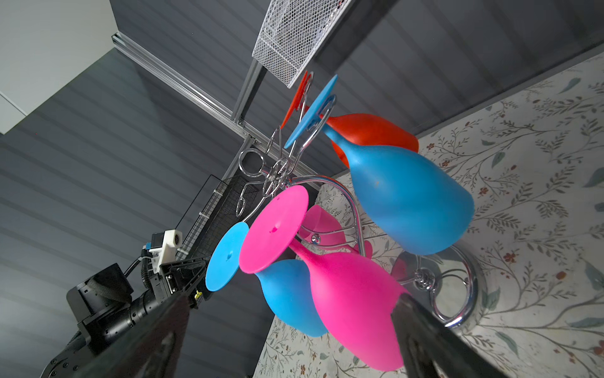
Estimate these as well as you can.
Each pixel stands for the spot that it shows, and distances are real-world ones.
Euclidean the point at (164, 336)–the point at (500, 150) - 519 mm
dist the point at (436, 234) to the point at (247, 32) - 611 mm
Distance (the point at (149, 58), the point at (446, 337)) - 1040 mm
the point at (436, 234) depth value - 186 mm
